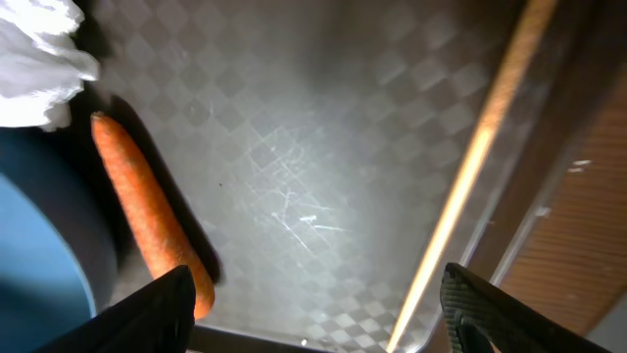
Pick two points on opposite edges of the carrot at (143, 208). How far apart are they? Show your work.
Actual span ≈ 13.2 cm
Edges: (93, 115), (202, 316)
Apparent span = √((202 − 93)² + (316 − 115)²) = 229 px
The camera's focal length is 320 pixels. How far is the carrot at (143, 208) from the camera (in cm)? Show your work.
Depth = focal length × actual span ÷ apparent span = 320 × 13.2 ÷ 229 = 18.4 cm
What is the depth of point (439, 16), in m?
0.127
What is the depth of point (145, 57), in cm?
15.1
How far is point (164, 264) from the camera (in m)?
0.181
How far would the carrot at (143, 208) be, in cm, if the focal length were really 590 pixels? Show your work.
Depth = focal length × actual span ÷ apparent span = 590 × 13.2 ÷ 229 = 34.0 cm
